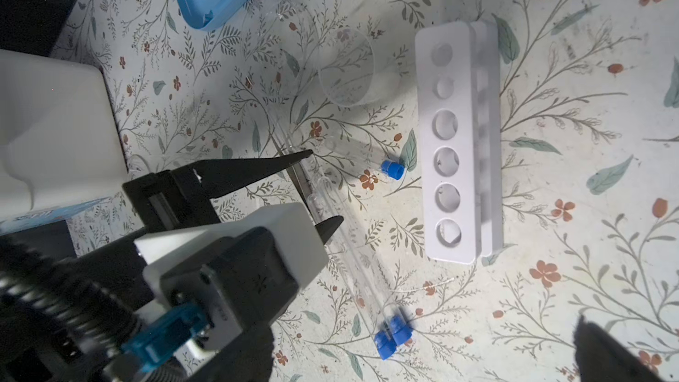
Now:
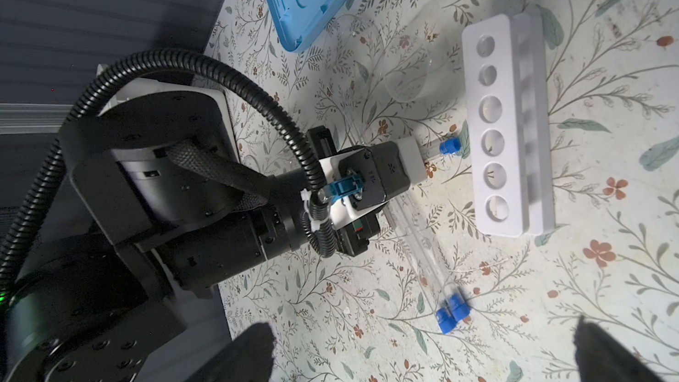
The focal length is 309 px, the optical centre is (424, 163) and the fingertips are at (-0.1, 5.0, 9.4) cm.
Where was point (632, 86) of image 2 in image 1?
[583, 110]
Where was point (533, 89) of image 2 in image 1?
[488, 104]
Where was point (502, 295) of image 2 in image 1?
[446, 315]
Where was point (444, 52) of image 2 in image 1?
[390, 52]
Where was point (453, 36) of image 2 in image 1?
[401, 36]
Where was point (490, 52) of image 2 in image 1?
[447, 62]
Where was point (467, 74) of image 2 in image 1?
[420, 84]
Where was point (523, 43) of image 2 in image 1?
[479, 55]
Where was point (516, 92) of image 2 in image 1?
[473, 109]
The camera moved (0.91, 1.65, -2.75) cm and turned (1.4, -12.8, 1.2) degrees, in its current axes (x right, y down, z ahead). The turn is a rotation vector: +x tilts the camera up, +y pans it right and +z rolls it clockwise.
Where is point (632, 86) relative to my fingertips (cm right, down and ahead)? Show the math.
Same point in image 1: (583, 110)
Lens distortion: small
Corrected for the turn = (583, 110) rotated by (-1.4, 12.8, -1.2) degrees = (681, 105)
Disparity in x = 681 − 632 = 49 px
Pixels from centre = 681 − 424 = 257 px
Depth = (focal length × move right − pixels from centre × move ahead) ÷ disparity = (309 × 0.91 − 257 × (-2.75)) ÷ 49 = (281.19 − (-706.75)) ÷ 49 = 987.94 ÷ 49 = 20.2 cm
Right of the camera ≈ 13.7 cm
Down from the camera ≈ -4.7 cm
Offset = (right, down, depth) − fingertips = (13.7, -4.7, 20.2) − (-0.1, 5.0, 9.4) = (13.8, -9.7, 10.8) cm
Between the fingers? no
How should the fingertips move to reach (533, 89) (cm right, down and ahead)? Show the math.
Same point in image 1: (488, 104)
Lens distortion: small
Corrected for the turn = (488, 104) rotated by (-1.4, 12.8, -1.2) degrees = (563, 106)
Disparity in x = 563 − 533 = 30 px
Pixels from centre = 563 − 424 = 139 px
Depth = (focal length × move right − pixels from centre × move ahead) ÷ disparity = (309 × 0.91 − 139 × (-2.75)) ÷ 30 = (281.19 − (-382.25)) ÷ 30 = 663.44 ÷ 30 = 22.1 cm
Right of the camera ≈ 7.8 cm
Down from the camera ≈ -4.9 cm
Offset = (right, down, depth) − fingertips = (7.8, -4.9, 22.1) − (-0.1, 5.0, 9.4) = (7.9, -9.9, 12.7) cm
Between the fingers? no
